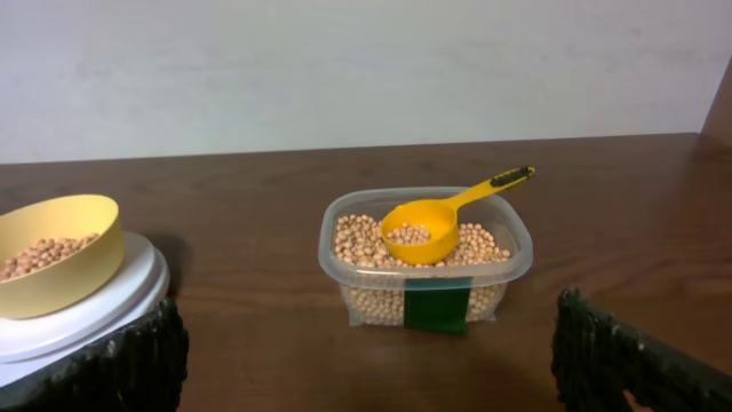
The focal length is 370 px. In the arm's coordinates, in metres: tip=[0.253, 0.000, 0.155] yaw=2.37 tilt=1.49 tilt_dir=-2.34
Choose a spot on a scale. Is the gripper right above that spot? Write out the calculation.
Scale: at (41, 338)
Spot straight below the gripper: below the picture
Error right in the picture ≈ -0.239 m
Error up in the picture ≈ 0.116 m
Picture right, in the arm's axes = (cos(yaw), sin(yaw)) = (cos(2.37), sin(2.37)) = (-0.717, 0.697)
Picture up, in the arm's axes = (-sin(yaw), cos(yaw)) = (-0.697, -0.717)
Move = error right × picture right + error up × picture up = -0.239 × (-0.717, 0.697) + 0.116 × (-0.697, -0.717) = (0.091, -0.250) m
Target = tip + move = (0.253, 0.000) + (0.091, -0.250) = (0.344, -0.250) m
Distance to move = √(0.091² + (-0.250)²) = 0.266 m
Lined up (within 0.02 m)? 0.266 ≥ 0.02, so no
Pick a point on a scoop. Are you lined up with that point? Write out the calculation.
Scoop: at (430, 213)
Spot straight below the gripper: below the picture
Error right in the picture ≈ 0.050 m
Error up in the picture ≈ 0.201 m
Picture right, in the arm's axes = (cos(yaw), sin(yaw)) = (cos(2.37), sin(2.37)) = (-0.717, 0.697)
Picture up, in the arm's axes = (-sin(yaw), cos(yaw)) = (-0.697, -0.717)
Move = error right × picture right + error up × picture up = 0.050 × (-0.717, 0.697) + 0.201 × (-0.697, -0.717) = (-0.176, -0.109) m
Target = tip + move = (0.253, 0.000) + (-0.176, -0.109) = (0.077, -0.109) m
Distance to move = √((-0.176)² + (-0.109)²) = 0.207 m
Lined up (within 0.02 m)? 0.207 ≥ 0.02, so no
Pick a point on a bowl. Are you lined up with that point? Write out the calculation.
Bowl: at (70, 216)
Spot straight below the gripper: below the picture
Error right in the picture ≈ -0.271 m
Error up in the picture ≈ 0.217 m
Picture right, in the arm's axes = (cos(yaw), sin(yaw)) = (cos(2.37), sin(2.37)) = (-0.717, 0.697)
Picture up, in the arm's axes = (-sin(yaw), cos(yaw)) = (-0.697, -0.717)
Move = error right × picture right + error up × picture up = -0.271 × (-0.717, 0.697) + 0.217 × (-0.697, -0.717) = (0.043, -0.344) m
Target = tip + move = (0.253, 0.000) + (0.043, -0.344) = (0.296, -0.344) m
Distance to move = √(0.043² + (-0.344)²) = 0.347 m
Lined up (within 0.02 m)? 0.347 ≥ 0.02, so no
